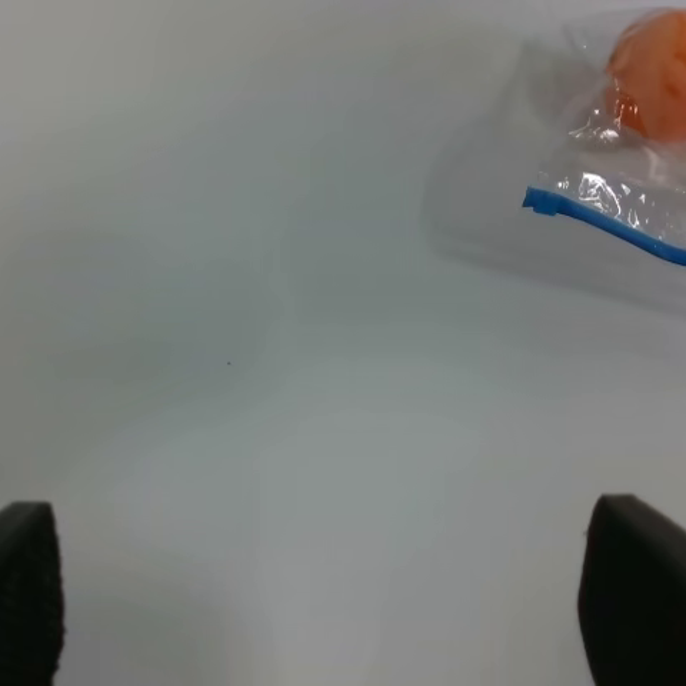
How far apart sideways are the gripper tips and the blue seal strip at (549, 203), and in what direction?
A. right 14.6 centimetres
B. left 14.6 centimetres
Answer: A
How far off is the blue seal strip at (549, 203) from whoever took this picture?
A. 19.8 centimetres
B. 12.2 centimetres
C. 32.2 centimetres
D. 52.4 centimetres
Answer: D
